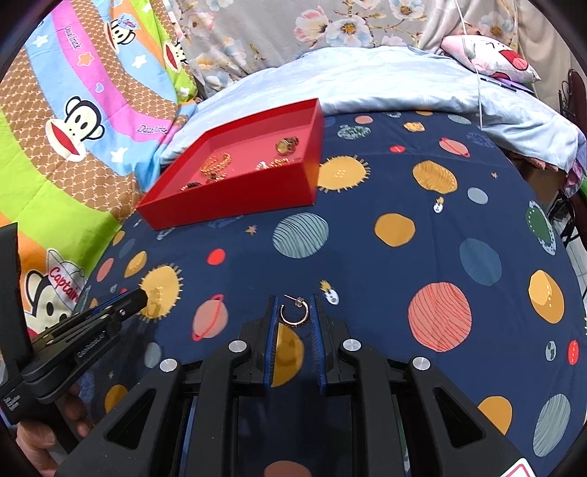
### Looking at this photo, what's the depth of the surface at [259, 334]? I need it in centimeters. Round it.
9 centimeters or so.

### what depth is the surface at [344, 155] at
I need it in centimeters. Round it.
26 centimeters, roughly.

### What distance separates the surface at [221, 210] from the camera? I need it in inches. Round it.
I'd say 9 inches.

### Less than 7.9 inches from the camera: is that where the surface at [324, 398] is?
Yep.

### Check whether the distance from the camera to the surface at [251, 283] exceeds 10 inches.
Nope.

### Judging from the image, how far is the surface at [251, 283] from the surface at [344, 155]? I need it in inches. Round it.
I get 8 inches.

